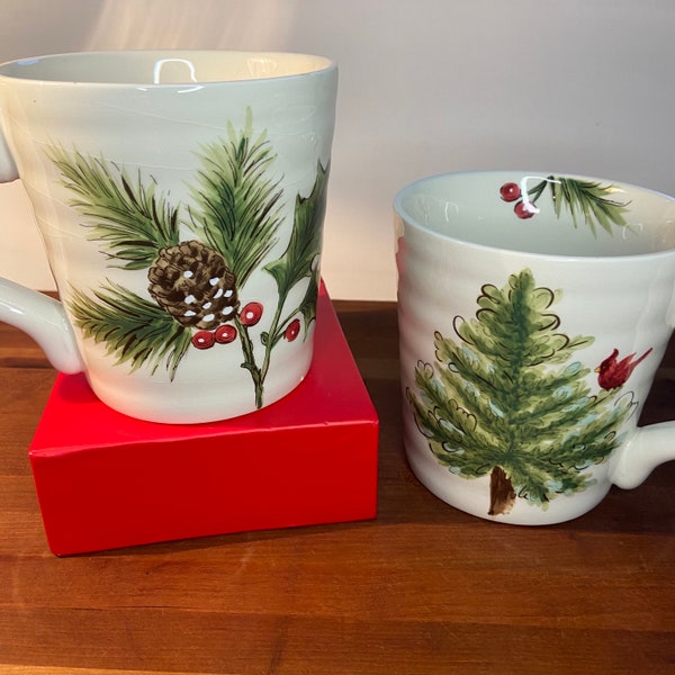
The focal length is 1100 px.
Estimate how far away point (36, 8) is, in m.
0.46
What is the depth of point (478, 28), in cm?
45.8
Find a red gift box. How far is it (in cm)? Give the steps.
Position in the image: (208, 462)
Opposite edges: (36, 489), (377, 432)
Span in pixels = sqrt((377 - 36)**2 + (489 - 432)**2) = 346 px
True span ~ 11.0 cm
Distance = focal length * true span / span in pixels = 1100 * 11.0 / 346 = 35.0 cm
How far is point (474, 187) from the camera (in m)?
0.40
